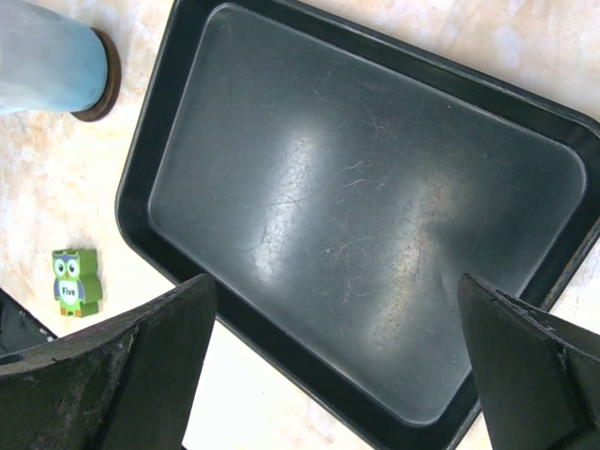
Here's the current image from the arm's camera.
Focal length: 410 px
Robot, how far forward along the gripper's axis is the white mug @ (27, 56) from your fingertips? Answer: 22.9 cm
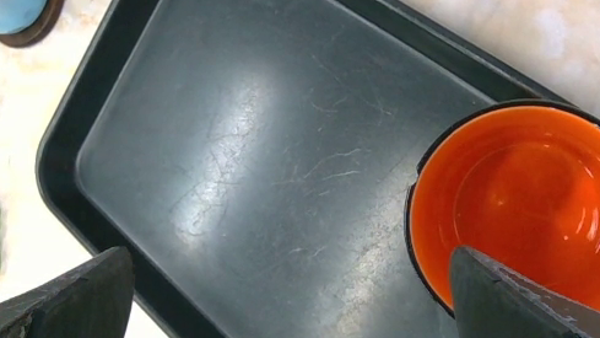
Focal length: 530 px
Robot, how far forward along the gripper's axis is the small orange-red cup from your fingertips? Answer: 8.8 cm
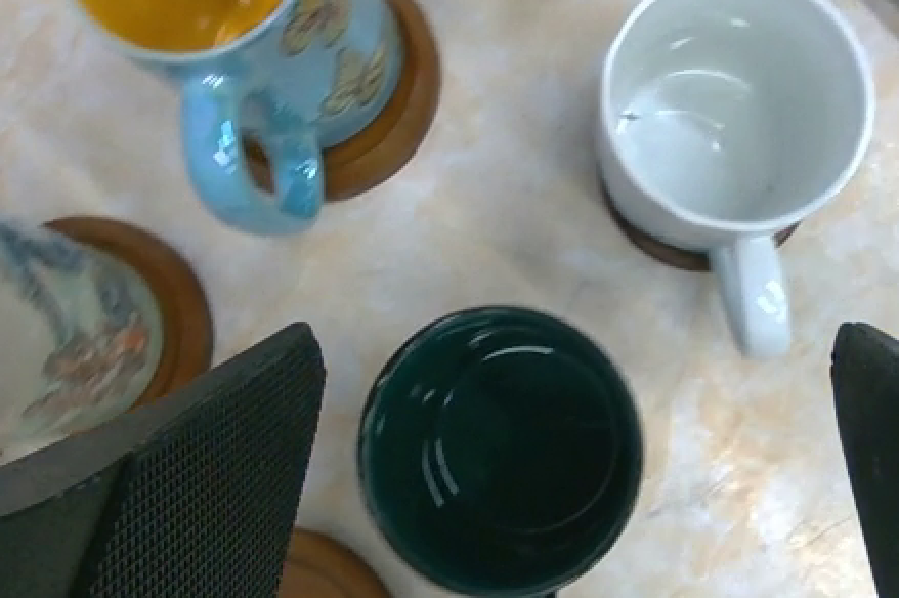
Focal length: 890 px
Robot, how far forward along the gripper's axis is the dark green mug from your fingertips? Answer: 8.3 cm
